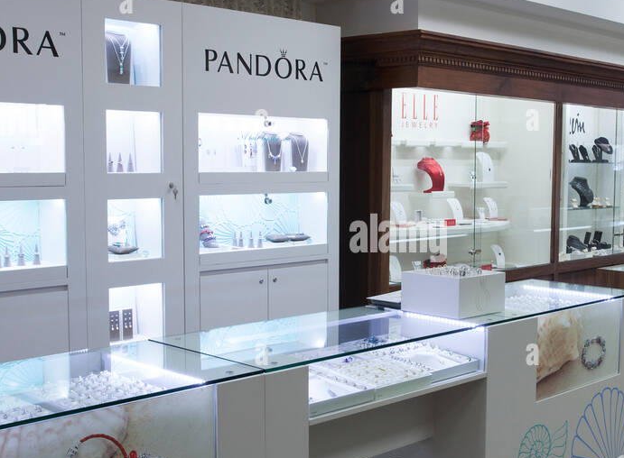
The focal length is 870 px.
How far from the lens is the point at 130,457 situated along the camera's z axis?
230 centimetres

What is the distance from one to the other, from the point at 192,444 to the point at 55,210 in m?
2.09

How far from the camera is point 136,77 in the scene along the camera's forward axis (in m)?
4.40

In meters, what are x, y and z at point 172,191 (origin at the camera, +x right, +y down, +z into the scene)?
(-0.70, -0.18, 4.49)

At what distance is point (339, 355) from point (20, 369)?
0.94 meters

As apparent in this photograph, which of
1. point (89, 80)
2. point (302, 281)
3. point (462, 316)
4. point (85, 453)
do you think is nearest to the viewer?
point (85, 453)

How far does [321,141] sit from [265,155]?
40 cm

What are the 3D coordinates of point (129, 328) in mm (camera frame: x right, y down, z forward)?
(-916, 508, 4501)

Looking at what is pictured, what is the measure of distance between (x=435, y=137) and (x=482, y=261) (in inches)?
39.1

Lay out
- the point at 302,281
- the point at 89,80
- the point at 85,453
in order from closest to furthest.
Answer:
the point at 85,453 → the point at 89,80 → the point at 302,281

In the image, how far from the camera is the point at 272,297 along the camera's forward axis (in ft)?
16.3

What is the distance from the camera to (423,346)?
134 inches

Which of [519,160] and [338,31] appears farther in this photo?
[519,160]

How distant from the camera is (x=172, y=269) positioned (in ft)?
14.8

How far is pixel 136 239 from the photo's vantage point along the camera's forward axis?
4592mm

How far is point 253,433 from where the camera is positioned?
254 centimetres

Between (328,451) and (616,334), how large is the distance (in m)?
1.67

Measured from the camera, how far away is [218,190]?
4697 mm

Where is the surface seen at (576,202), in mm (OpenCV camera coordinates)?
(2091, -214, 6765)

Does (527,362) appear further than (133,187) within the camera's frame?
No

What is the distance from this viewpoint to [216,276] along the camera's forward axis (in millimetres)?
4734

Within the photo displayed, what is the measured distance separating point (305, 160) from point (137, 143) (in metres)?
1.04

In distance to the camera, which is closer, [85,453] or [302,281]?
[85,453]
